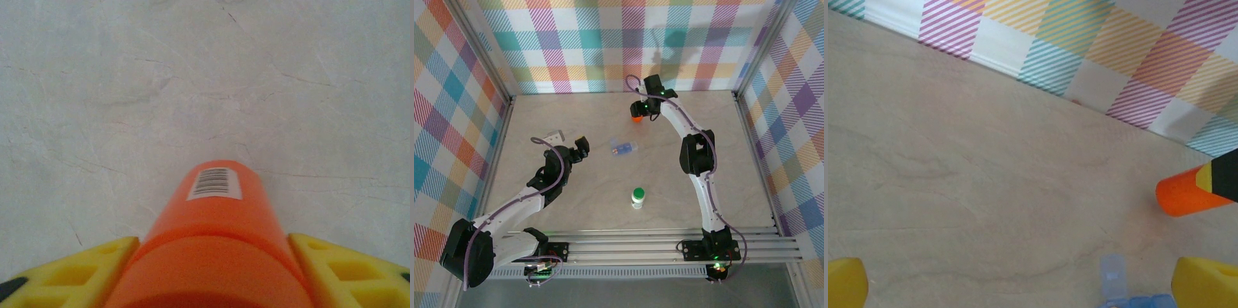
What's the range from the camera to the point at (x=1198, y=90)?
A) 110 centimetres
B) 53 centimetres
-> B
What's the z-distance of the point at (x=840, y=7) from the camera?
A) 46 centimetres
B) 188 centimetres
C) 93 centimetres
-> A
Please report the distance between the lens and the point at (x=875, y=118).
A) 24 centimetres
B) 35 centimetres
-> B
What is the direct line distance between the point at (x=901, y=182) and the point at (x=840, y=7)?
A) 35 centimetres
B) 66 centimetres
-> A
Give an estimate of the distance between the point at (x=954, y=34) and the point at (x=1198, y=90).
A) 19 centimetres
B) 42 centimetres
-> B
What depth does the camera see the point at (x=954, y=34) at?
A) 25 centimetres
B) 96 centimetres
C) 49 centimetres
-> C
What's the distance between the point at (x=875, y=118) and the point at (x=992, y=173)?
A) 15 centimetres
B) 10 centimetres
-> A
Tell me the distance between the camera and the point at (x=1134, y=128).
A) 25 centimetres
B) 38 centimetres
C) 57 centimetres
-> C
